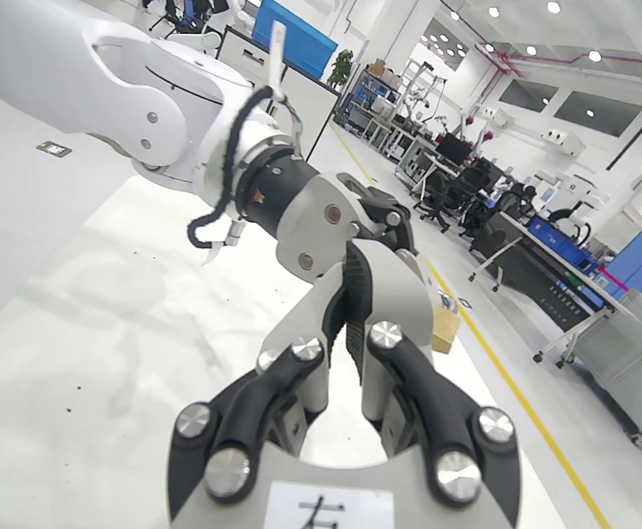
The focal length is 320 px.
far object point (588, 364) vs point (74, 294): point (588, 364)
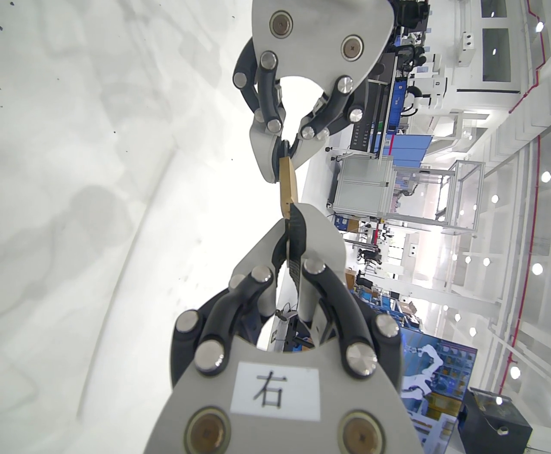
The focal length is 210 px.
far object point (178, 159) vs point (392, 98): point (392, 98)
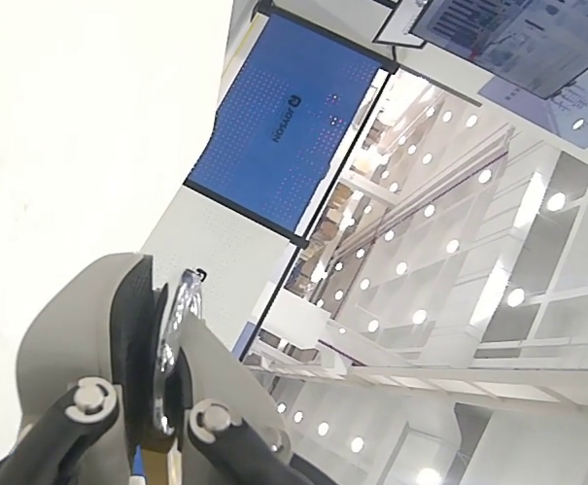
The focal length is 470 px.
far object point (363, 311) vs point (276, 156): point (363, 311)
